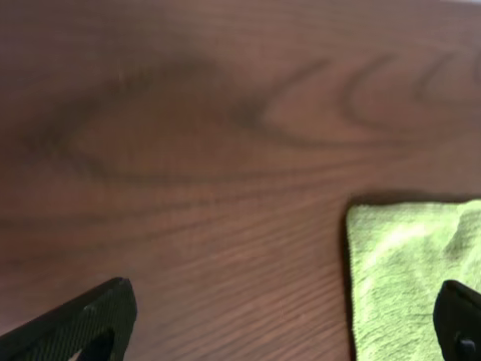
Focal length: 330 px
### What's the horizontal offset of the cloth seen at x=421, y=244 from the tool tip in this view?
Right 12.9 cm

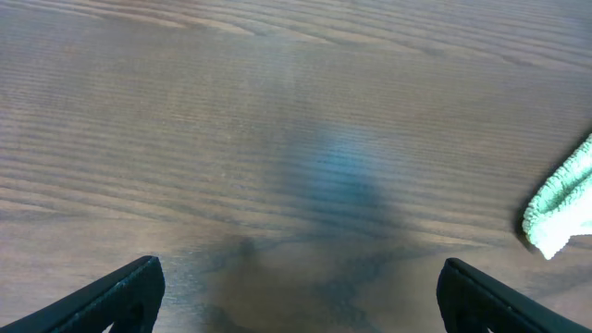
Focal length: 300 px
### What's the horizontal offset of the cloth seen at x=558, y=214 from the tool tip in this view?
Right 18.3 cm

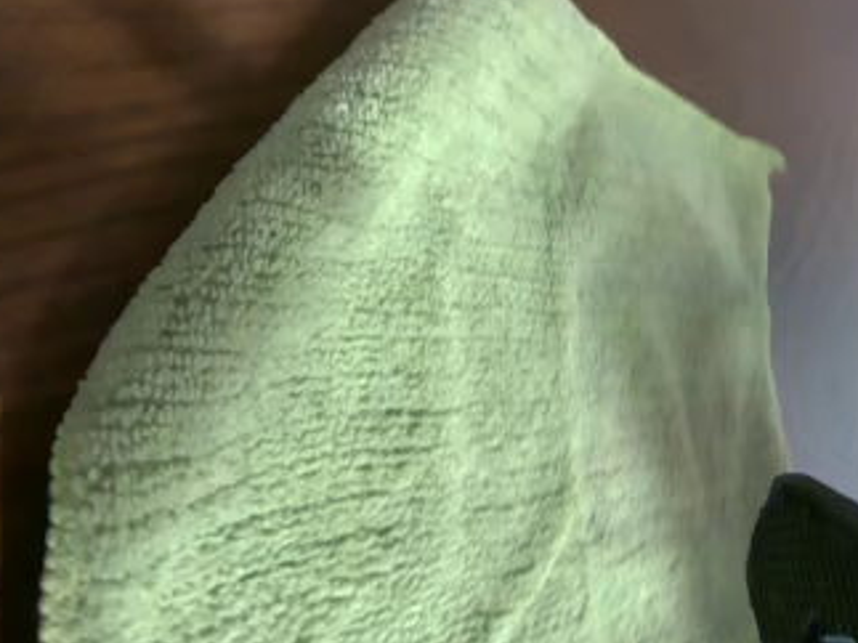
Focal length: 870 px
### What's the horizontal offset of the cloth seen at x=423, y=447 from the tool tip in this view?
Right 1.6 cm

